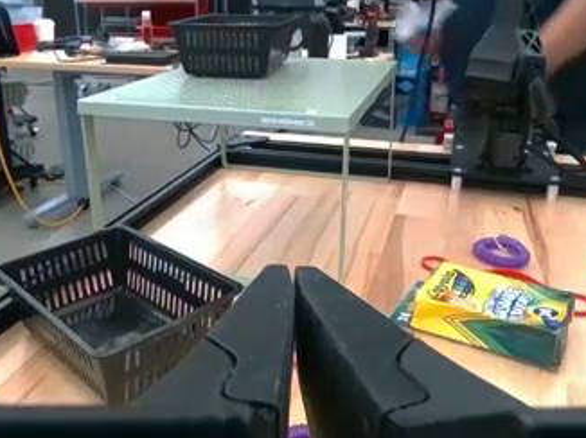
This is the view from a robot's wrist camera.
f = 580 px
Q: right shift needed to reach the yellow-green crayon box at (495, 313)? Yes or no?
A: yes
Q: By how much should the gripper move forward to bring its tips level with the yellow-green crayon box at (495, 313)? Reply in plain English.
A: Estimated 25.7 centimetres.
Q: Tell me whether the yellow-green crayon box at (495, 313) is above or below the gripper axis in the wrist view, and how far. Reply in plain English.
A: Just 16.0 centimetres down.
